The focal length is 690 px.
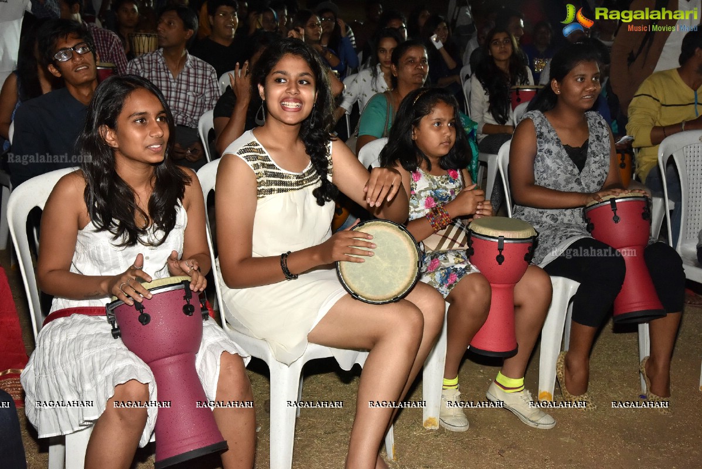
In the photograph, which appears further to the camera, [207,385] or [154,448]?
[154,448]

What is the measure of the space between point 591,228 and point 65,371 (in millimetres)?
2225

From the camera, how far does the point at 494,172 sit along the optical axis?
4703mm

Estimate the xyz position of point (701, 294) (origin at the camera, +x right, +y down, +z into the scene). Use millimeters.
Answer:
(2218, 380, 4340)

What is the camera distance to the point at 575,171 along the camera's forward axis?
333 cm

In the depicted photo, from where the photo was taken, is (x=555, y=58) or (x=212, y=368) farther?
(x=555, y=58)

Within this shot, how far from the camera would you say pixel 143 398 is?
1952mm

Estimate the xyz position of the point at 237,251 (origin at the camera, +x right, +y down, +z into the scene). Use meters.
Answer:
(-0.39, 0.06, 2.36)

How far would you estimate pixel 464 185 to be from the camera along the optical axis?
319 cm

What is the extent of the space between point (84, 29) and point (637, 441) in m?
3.03

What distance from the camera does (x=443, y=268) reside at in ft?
9.27

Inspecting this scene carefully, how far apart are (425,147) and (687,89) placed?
2136 mm

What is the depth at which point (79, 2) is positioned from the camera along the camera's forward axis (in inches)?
249

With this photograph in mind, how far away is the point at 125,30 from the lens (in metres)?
6.84

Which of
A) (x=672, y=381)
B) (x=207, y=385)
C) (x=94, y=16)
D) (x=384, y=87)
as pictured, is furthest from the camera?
(x=94, y=16)

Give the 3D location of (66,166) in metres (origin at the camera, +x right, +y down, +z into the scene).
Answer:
(-1.35, -0.32, 3.25)

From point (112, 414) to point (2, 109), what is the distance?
2.97 meters

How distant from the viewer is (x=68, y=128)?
3.23m

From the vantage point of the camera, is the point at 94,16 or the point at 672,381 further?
the point at 94,16

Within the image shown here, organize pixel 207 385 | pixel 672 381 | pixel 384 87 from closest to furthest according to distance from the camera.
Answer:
pixel 207 385
pixel 672 381
pixel 384 87

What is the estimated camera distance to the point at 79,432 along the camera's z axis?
210cm

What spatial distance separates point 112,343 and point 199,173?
2.88 feet

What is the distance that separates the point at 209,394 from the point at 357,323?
0.53 m
